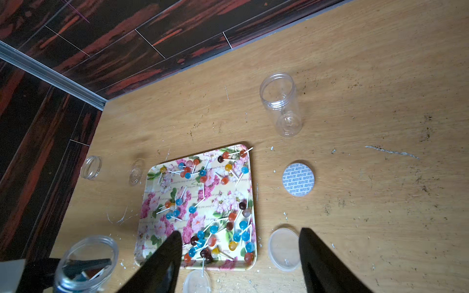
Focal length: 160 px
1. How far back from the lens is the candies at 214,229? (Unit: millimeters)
I'd estimate 315 mm.
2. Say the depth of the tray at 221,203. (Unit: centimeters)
Its depth is about 33.7 cm.
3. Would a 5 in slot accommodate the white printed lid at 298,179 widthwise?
Yes.
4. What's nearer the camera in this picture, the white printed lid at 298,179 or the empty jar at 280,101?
It's the empty jar.
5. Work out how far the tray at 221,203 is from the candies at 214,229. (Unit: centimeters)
It comes to 4.7 cm.
